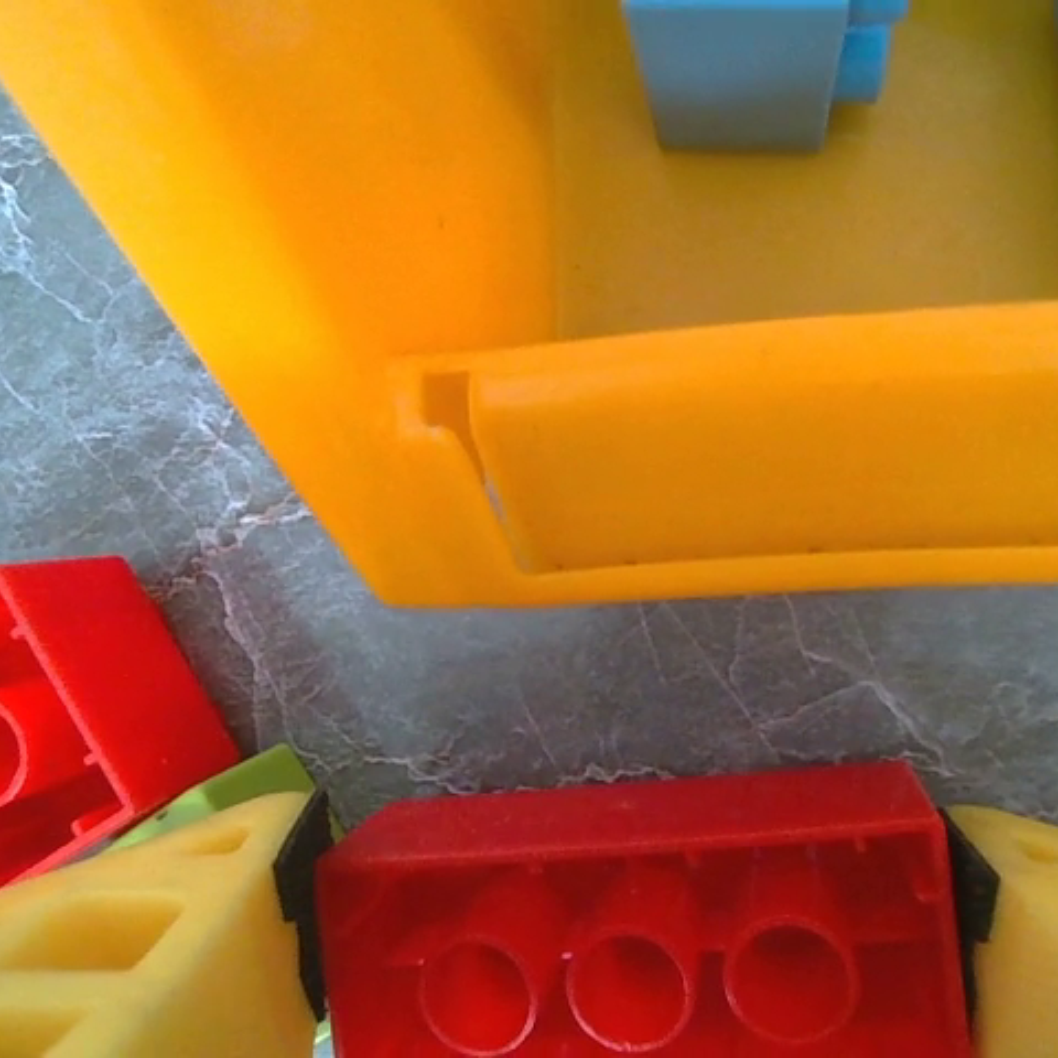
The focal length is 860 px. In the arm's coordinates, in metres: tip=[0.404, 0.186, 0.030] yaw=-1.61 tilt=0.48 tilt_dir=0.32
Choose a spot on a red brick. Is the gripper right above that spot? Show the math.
Red brick: pixel (631, 871)
Spot straight below the gripper: (643, 845)
Offset right in the image ~ 0.001 m
Offset up in the image ~ 0.002 m
Image right, in the arm's axes = (cos(yaw), sin(yaw)) = (cos(-1.61), sin(-1.61)) = (-0.039, -0.999)
Image up, in the arm's axes = (-sin(yaw), cos(yaw)) = (0.999, -0.039)
Move = offset right * image right + offset up * image up = 0.001 * (-0.039, -0.999) + 0.002 * (0.999, -0.039) = (0.002, -0.001) m
Target = tip + move = (0.404, 0.186) + (0.002, -0.001) = (0.406, 0.185) m
Distance to move = sqrt(0.002**2 + (-0.001)**2) = 0.002 m
Lined up (within 0.02 m)? 0.002 < 0.02, so yes
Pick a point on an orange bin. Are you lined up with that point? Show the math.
Orange bin: pixel (807, 441)
Spot straight below the gripper: (643, 845)
Offset right in the image ~ 0.017 m
Offset up in the image ~ 0.042 m
Image right, in the arm's axes = (cos(yaw), sin(yaw)) = (cos(-1.61), sin(-1.61)) = (-0.039, -0.999)
Image up, in the arm's axes = (-sin(yaw), cos(yaw)) = (0.999, -0.039)
Move = offset right * image right + offset up * image up = 0.017 * (-0.039, -0.999) + 0.042 * (0.999, -0.039) = (0.041, -0.019) m
Target = tip + move = (0.404, 0.186) + (0.041, -0.019) = (0.445, 0.167) m
Distance to move = sqrt(0.041**2 + (-0.019)**2) = 0.045 m
Lined up (within 0.02 m)? 0.045 >= 0.02, so no
